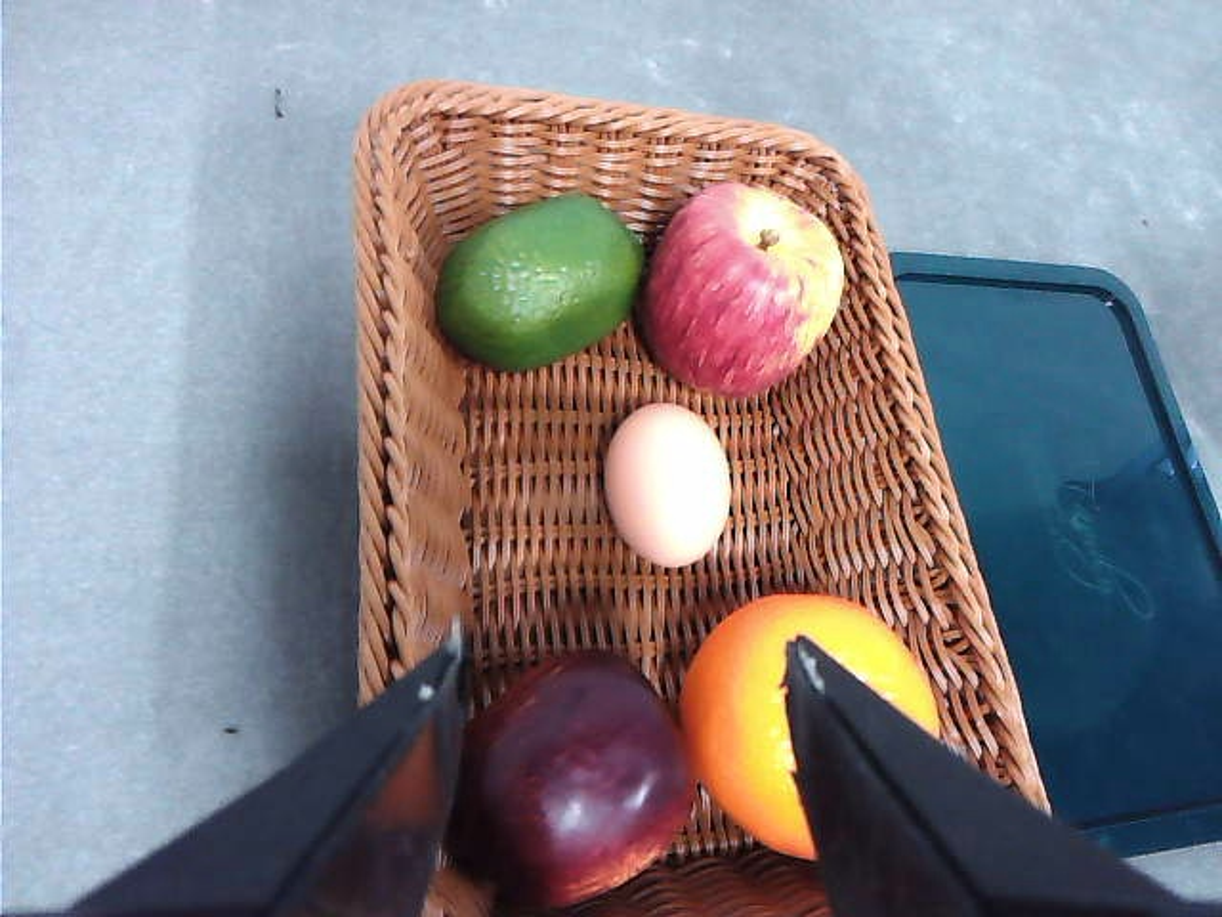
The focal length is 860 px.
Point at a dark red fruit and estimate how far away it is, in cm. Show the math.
Pixel: (571, 770)
Edge pixels: (471, 875), (662, 699)
Size in the image = sqrt((662 - 471)^2 + (875 - 699)^2) = 260 px
True size ≈ 6.8 cm
Depth = focal length * true size / size in the image = 860 * 6.8 / 260 = 22.5 cm
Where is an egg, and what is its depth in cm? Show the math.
Pixel: (665, 484)
Edge pixels: (667, 404), (667, 568)
Size in the image = 568 - 404 = 164 px
True size ≈ 5.8 cm
Depth = focal length * true size / size in the image = 860 * 5.8 / 164 = 30.4 cm
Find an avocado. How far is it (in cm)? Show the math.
Pixel: (539, 279)
Edge pixels: (440, 326), (640, 240)
Size in the image = sqrt((640 - 440)^2 + (326 - 240)^2) = 218 px
True size ≈ 7.8 cm
Depth = focal length * true size / size in the image = 860 * 7.8 / 218 = 30.8 cm
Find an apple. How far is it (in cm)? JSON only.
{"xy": [739, 289], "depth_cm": 29.5}
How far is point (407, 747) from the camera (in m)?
0.096
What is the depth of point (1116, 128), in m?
0.534
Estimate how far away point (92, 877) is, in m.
0.243
